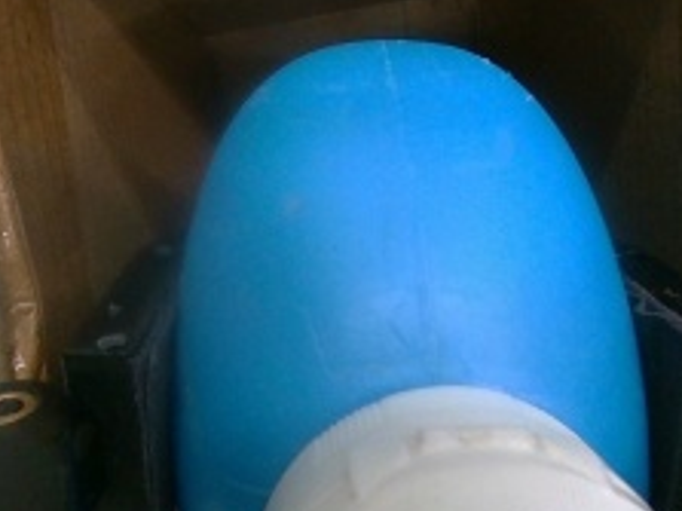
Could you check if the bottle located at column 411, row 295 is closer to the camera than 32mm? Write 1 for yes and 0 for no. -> 0
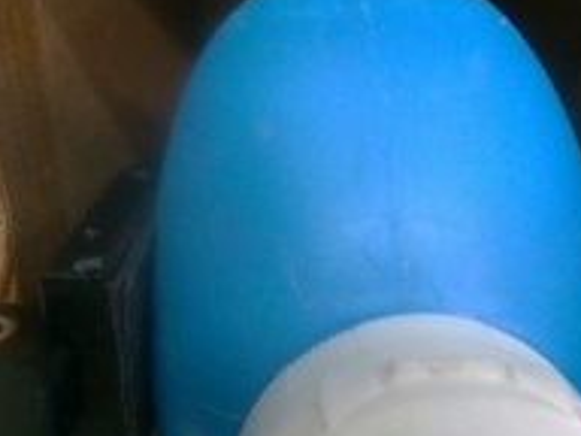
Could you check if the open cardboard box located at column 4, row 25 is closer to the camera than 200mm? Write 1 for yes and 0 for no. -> 1
